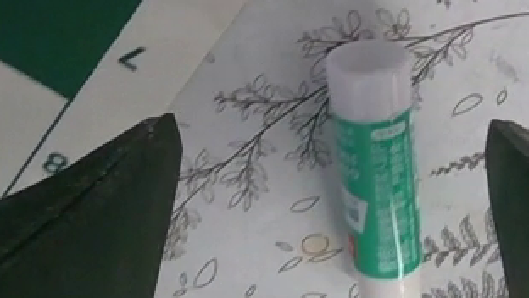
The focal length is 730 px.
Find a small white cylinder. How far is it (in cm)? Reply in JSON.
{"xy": [372, 63], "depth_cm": 16.9}
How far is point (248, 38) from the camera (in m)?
0.177
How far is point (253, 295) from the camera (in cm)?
21.1
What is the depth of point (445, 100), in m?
0.189
